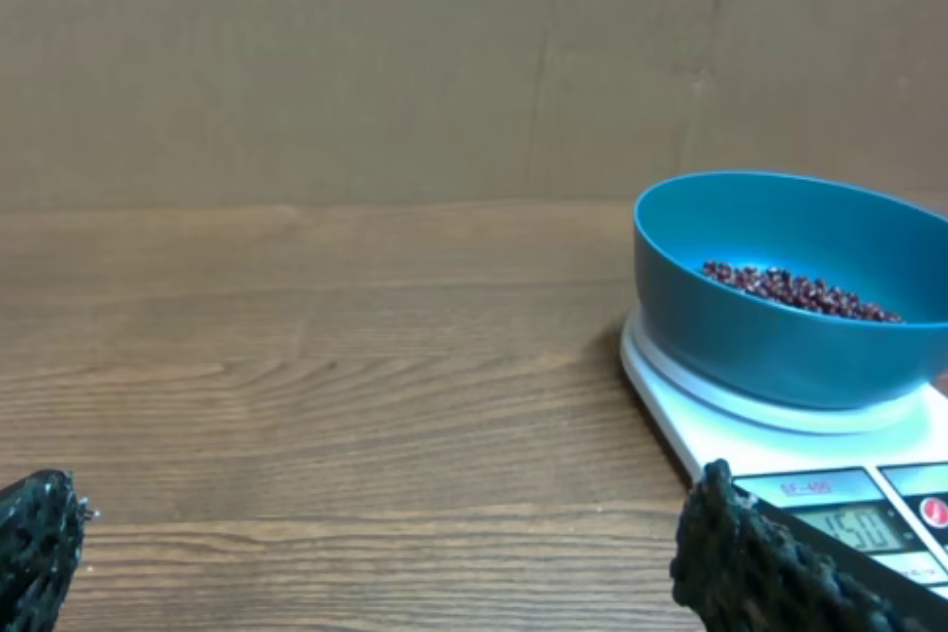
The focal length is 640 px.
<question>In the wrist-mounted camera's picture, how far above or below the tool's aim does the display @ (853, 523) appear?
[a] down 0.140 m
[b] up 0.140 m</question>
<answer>a</answer>
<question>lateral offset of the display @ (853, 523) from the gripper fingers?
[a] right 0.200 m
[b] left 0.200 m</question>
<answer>a</answer>
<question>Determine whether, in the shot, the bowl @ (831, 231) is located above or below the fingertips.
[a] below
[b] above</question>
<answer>b</answer>
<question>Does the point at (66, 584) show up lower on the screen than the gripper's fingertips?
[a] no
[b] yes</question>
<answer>b</answer>
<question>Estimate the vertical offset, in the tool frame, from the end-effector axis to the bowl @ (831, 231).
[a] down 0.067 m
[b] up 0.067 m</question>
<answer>a</answer>
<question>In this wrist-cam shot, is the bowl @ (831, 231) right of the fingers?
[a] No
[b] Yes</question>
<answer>b</answer>
